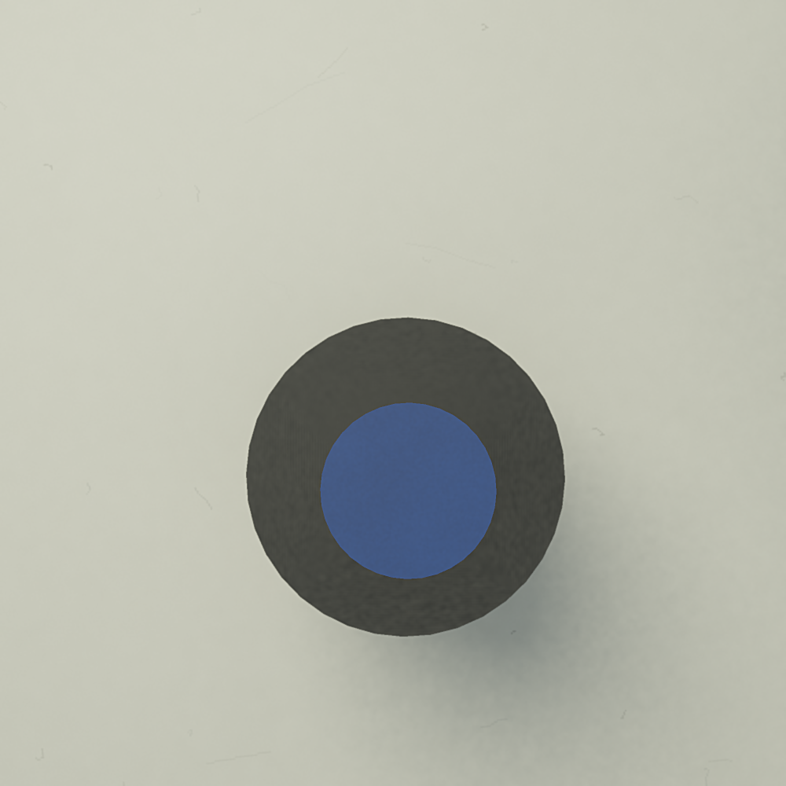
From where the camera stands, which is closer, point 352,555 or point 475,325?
point 352,555

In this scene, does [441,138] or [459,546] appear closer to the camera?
[459,546]

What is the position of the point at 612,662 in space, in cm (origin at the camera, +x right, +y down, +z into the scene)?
(6.6, 8.1, 41.4)

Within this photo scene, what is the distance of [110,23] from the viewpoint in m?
0.418

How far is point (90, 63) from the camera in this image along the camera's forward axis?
16.43 inches

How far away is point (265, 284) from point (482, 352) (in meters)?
0.146

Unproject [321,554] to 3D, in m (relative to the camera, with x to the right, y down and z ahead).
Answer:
(-0.014, 0.032, 0.269)

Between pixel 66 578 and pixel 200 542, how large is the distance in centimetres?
4.2

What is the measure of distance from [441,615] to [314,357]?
5.9cm

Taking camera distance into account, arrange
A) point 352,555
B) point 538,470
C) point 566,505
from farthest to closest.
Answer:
point 566,505
point 538,470
point 352,555

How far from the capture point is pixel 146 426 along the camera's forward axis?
415 mm

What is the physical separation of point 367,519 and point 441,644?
18.8cm

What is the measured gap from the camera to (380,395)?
262 millimetres

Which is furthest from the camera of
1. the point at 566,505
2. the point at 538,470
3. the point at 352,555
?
the point at 566,505

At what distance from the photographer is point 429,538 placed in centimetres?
23.5

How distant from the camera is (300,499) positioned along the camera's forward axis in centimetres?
26.7

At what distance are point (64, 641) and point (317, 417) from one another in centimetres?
18.2

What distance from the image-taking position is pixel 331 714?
414 millimetres

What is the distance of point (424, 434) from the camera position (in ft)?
0.771

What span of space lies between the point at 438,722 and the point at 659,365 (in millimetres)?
126

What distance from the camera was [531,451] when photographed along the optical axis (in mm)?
276

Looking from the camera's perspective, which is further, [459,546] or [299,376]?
[299,376]

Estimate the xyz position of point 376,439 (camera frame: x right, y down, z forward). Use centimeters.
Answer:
(-0.3, 0.8, 23.5)
